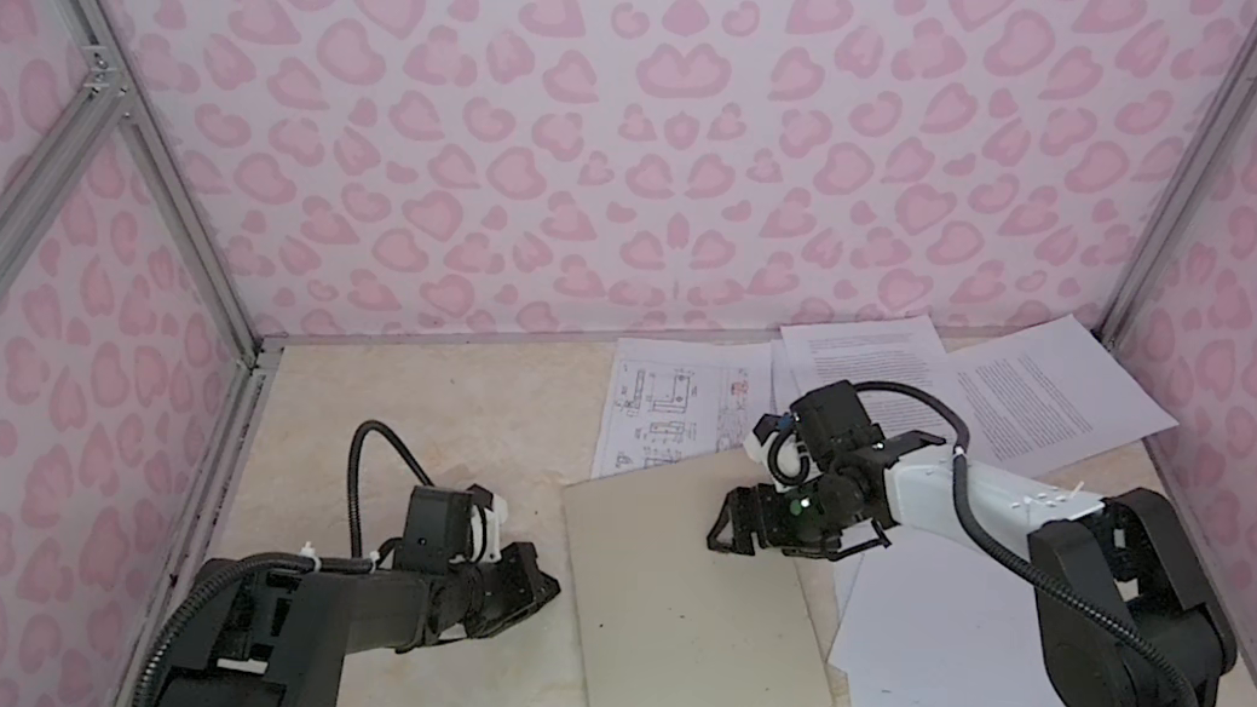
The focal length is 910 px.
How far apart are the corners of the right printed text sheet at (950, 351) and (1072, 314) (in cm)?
19.3
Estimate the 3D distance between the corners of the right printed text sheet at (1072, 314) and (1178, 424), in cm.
20.3
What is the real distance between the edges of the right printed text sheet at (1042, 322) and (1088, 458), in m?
0.216
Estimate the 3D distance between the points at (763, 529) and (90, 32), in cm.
83.1
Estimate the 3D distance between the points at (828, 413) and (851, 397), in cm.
2.9
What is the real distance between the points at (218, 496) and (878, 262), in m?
0.883
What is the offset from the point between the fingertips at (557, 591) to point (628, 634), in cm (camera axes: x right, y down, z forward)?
7.8, 3.4, -5.7
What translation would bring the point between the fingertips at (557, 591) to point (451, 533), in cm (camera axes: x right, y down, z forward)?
-8.3, -8.5, -16.2
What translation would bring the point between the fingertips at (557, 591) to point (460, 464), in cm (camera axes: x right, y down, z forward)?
-12.8, -13.2, 11.7
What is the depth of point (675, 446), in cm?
111.0
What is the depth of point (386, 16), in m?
0.941
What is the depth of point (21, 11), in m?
0.835
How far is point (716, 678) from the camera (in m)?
0.920
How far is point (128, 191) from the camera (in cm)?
101.1
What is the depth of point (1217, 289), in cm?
106.1
